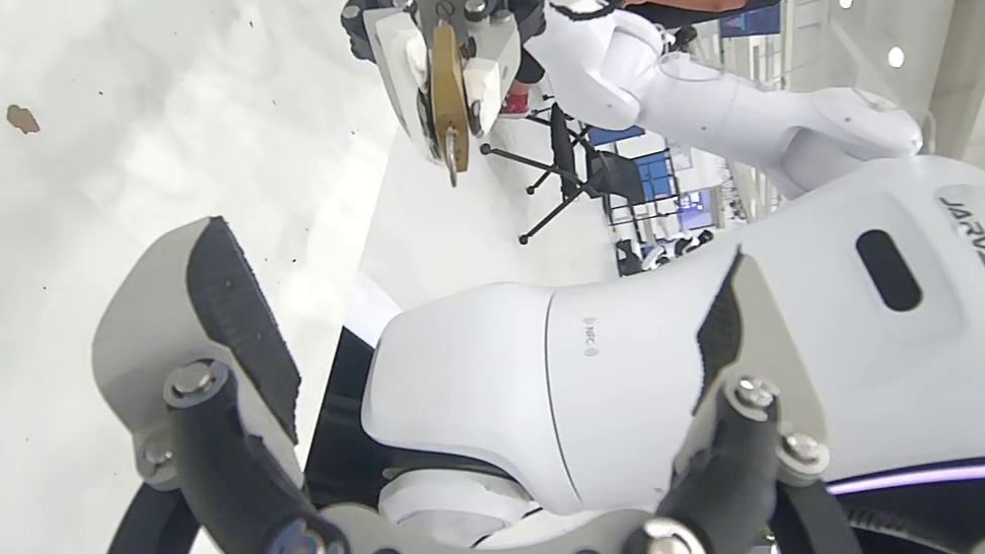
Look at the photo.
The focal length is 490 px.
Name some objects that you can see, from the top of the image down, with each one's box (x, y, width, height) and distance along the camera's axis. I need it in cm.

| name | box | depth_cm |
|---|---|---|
| black folding chair | [480, 105, 167, 140] | 293.3 |
| brown flat fragment | [6, 105, 35, 29] | 20.8 |

